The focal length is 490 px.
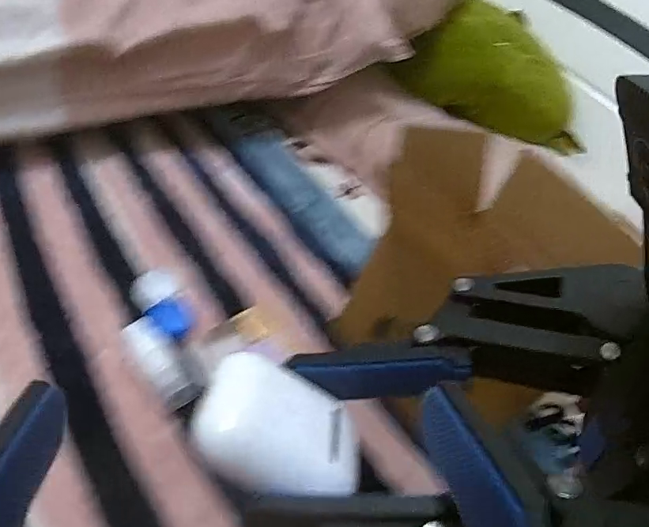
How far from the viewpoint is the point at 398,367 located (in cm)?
15.0

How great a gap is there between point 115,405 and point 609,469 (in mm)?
254

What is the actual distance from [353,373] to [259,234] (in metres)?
0.323

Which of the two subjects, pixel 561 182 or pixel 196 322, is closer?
pixel 196 322

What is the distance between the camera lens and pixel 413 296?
328 millimetres

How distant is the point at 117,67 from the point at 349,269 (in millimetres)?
307

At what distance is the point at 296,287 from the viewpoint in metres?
0.419

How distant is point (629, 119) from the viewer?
0.114m

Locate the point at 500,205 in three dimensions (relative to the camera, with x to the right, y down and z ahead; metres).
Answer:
(0.159, -0.050, 0.414)

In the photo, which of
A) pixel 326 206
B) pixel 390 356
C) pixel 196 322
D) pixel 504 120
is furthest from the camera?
pixel 504 120

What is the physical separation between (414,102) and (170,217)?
0.493 meters

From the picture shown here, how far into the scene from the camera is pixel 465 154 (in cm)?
38.2

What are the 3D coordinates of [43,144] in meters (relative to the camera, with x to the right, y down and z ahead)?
(-0.289, -0.125, 0.434)

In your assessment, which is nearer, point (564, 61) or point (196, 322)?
point (196, 322)

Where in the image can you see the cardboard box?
(476, 230)

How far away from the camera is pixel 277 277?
42.0cm

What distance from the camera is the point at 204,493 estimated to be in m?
0.242

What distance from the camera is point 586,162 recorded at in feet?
2.560
